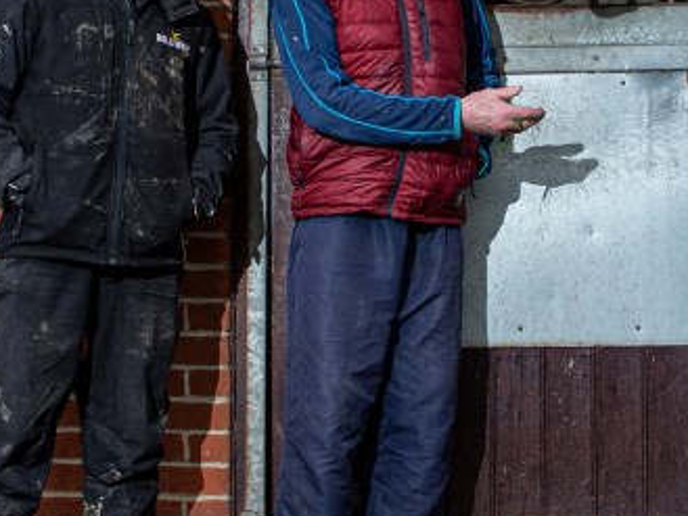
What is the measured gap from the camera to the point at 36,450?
3.52 m

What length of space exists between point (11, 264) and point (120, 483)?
2.06ft

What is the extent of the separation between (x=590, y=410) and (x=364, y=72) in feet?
4.01

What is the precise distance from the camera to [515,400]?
405cm

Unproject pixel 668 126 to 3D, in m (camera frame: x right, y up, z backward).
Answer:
(0.92, 0.37, -3.96)

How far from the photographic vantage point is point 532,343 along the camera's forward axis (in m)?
4.04

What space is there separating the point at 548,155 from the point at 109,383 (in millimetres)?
1376

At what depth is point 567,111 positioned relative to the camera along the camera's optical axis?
13.1 ft

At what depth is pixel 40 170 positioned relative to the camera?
343 cm

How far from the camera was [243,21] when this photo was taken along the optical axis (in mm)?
3998

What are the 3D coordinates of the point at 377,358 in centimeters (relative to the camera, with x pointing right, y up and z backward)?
(9, -25, -360)

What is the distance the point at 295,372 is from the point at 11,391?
0.70 m

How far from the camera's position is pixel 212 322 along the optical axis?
13.3ft

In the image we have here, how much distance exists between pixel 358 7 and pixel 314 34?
0.14 meters

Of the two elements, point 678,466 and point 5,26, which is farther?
point 678,466

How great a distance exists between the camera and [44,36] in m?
3.48

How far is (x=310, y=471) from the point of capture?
3.63m

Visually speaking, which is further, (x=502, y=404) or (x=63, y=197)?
(x=502, y=404)

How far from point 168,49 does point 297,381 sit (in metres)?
0.91

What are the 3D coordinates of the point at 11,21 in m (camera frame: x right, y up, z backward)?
(-0.81, 0.58, -3.43)

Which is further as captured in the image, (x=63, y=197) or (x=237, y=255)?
(x=237, y=255)
